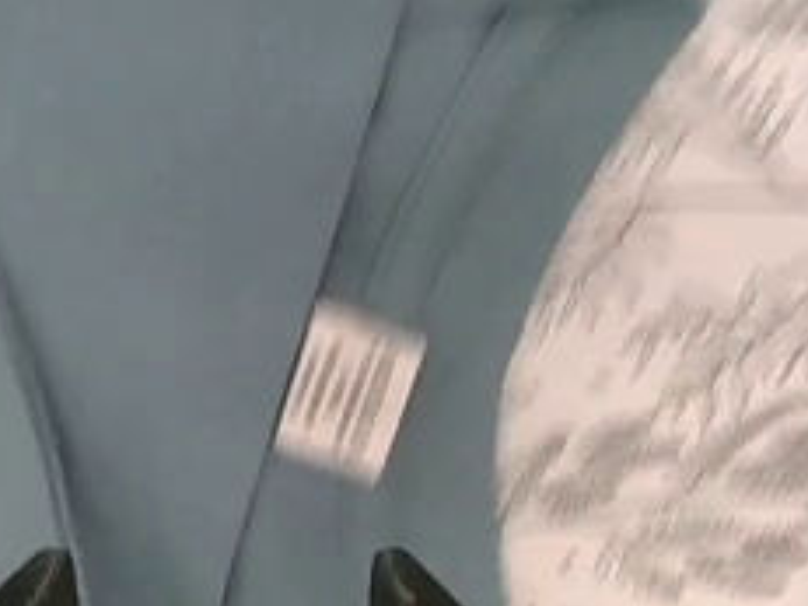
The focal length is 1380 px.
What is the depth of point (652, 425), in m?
0.250
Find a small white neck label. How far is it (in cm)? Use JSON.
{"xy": [344, 394], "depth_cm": 26.0}
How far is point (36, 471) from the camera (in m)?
0.274
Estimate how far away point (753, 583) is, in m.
0.252
